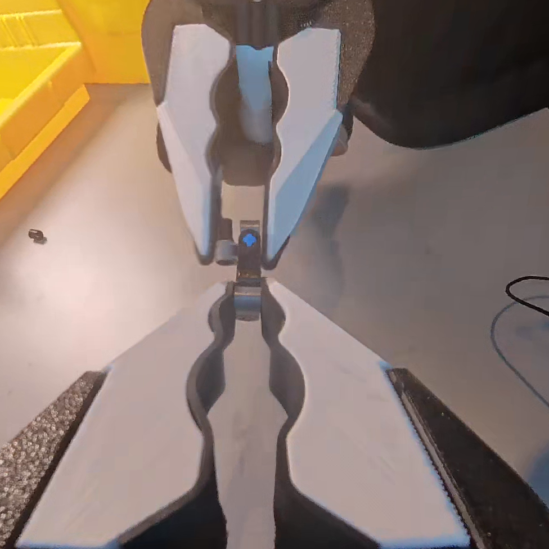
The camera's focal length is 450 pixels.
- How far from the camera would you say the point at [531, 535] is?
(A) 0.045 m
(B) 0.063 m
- (B) 0.063 m
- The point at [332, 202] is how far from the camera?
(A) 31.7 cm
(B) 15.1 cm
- (A) 31.7 cm
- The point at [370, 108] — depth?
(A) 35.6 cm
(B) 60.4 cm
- (A) 35.6 cm
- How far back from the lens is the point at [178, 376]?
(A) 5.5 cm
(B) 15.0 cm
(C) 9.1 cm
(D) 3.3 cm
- (C) 9.1 cm
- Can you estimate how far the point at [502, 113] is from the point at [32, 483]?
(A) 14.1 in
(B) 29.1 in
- (A) 14.1 in
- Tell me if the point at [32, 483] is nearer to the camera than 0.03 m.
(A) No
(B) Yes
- (A) No
